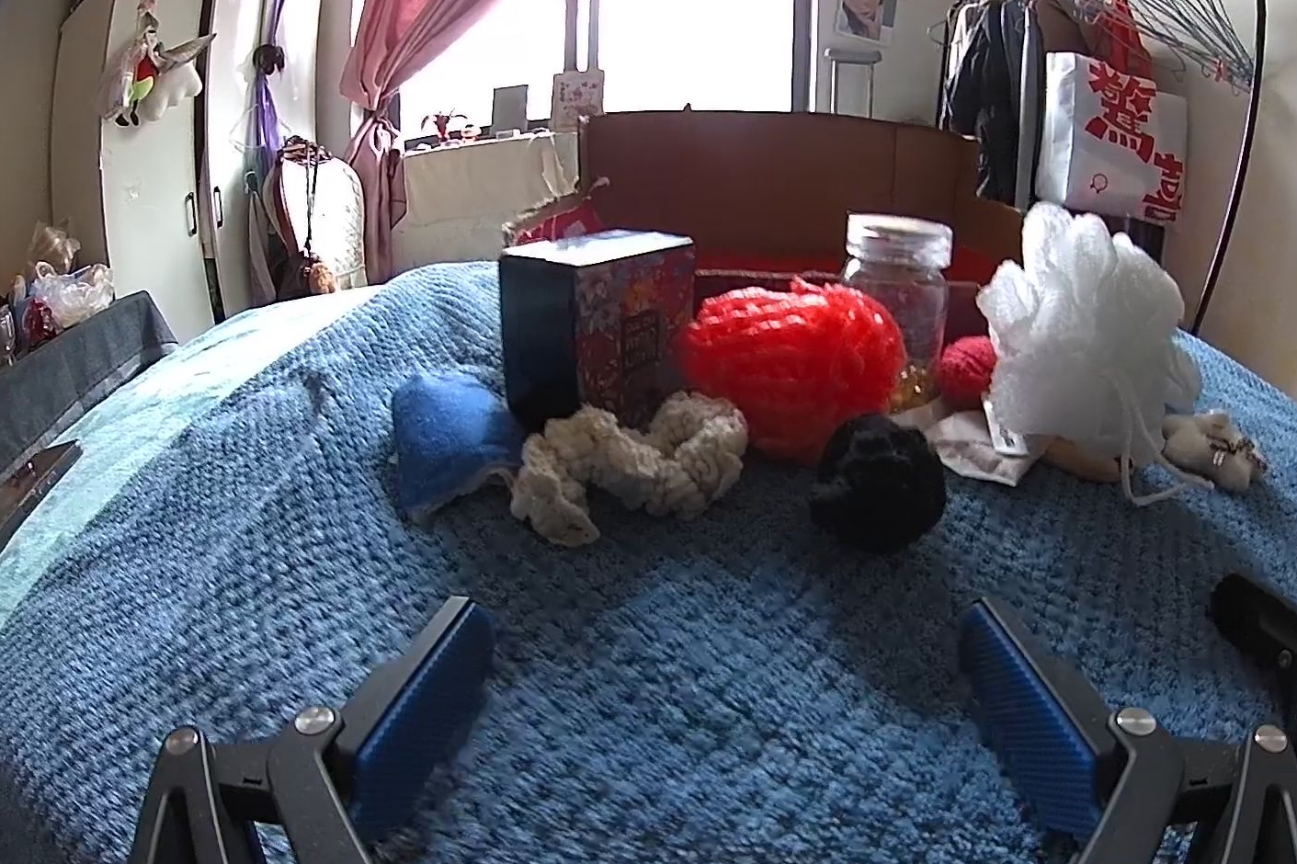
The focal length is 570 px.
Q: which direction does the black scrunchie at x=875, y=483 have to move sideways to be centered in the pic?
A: left
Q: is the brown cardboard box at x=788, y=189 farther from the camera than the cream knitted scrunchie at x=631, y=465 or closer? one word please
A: farther
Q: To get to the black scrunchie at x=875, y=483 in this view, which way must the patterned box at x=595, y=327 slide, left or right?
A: right
